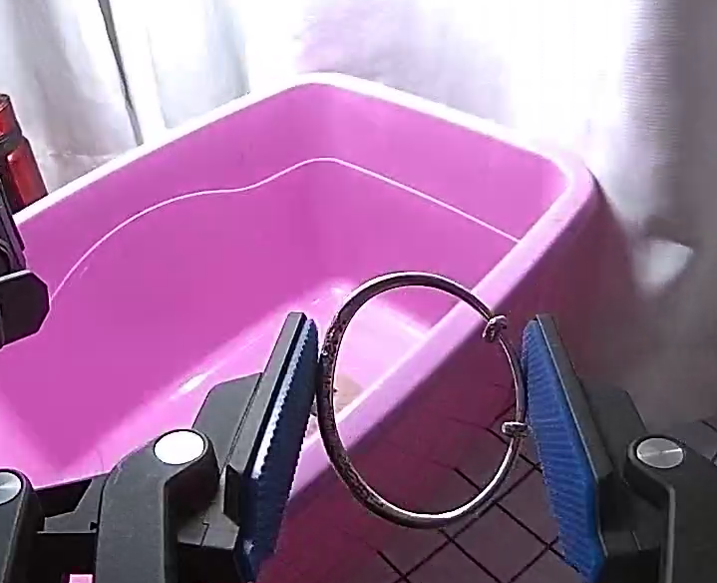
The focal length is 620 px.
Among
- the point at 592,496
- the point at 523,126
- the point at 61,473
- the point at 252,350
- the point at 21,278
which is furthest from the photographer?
the point at 252,350

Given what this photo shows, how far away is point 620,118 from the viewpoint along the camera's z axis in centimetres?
27.3

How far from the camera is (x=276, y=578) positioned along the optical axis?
10.59 inches

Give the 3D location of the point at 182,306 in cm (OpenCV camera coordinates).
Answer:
(-13.0, 1.4, 44.6)

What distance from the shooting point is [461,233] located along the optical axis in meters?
0.413

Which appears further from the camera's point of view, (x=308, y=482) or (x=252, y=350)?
(x=252, y=350)

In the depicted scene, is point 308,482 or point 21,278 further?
point 308,482

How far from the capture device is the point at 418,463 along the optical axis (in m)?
0.331

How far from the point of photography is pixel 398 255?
1.551ft

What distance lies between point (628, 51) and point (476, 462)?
280mm

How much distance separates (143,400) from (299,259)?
6.85 inches

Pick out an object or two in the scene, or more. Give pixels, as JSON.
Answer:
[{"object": "thin silver bangle", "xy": [416, 401]}]

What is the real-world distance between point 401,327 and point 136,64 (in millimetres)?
363

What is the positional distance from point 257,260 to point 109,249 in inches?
5.11

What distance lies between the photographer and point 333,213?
0.495 metres

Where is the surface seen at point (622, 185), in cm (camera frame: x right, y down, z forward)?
(13.8, -5.3, 29.8)

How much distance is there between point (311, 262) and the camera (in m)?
0.522

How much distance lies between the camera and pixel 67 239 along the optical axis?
0.359m
